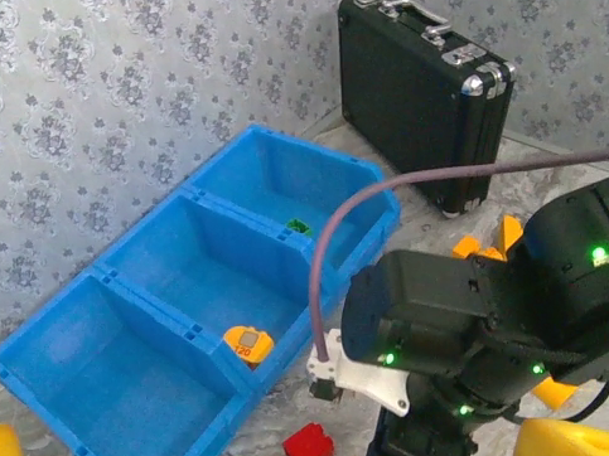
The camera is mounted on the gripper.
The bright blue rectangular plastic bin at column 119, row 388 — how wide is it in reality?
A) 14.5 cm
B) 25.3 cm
B
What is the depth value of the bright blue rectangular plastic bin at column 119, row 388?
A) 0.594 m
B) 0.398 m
A
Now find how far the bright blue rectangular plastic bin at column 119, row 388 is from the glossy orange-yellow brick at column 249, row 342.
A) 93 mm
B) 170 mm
B
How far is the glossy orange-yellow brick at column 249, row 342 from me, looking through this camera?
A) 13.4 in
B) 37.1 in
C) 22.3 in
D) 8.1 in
C
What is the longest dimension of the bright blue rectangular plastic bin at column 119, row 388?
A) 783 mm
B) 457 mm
B
